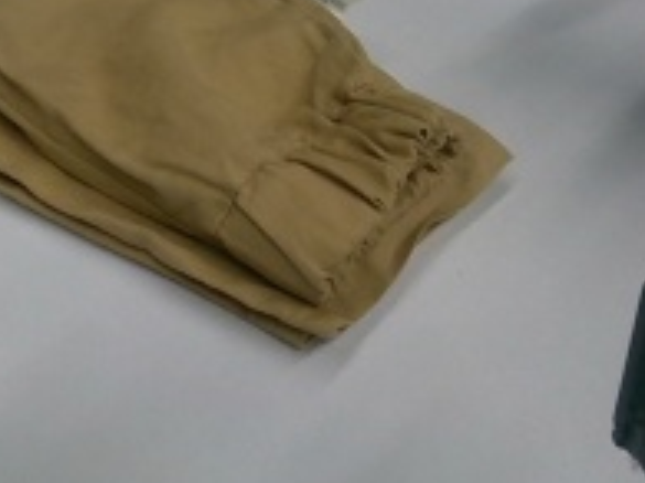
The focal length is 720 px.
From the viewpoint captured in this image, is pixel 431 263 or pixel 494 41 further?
pixel 494 41

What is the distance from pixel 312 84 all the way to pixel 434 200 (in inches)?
2.52

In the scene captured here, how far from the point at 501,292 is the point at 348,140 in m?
0.073

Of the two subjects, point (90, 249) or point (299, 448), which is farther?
point (90, 249)

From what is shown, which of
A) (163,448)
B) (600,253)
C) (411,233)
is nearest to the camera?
(163,448)

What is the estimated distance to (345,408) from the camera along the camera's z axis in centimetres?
21.0

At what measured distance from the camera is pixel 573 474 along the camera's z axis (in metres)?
0.211

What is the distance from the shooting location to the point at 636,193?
12.16 inches

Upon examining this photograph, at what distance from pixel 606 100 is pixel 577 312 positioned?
0.456 feet

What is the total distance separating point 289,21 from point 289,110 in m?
0.052

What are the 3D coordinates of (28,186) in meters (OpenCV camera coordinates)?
(-0.101, -0.019, 0.235)

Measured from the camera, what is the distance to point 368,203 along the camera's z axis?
22.1 cm

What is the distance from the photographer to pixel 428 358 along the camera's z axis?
9.02 inches

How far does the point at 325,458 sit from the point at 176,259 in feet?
0.247

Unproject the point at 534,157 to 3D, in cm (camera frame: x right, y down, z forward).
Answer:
(8.5, -3.4, 31.3)

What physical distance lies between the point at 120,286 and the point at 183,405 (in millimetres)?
48

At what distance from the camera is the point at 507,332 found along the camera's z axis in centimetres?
24.3

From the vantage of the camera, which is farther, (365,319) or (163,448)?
(365,319)

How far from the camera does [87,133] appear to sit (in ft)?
0.771

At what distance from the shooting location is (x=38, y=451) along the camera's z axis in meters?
0.180

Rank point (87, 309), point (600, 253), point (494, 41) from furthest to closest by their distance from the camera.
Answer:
point (494, 41)
point (600, 253)
point (87, 309)

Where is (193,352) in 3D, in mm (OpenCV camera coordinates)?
(-39, 33, 212)

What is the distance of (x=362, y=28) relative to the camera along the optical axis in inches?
14.34
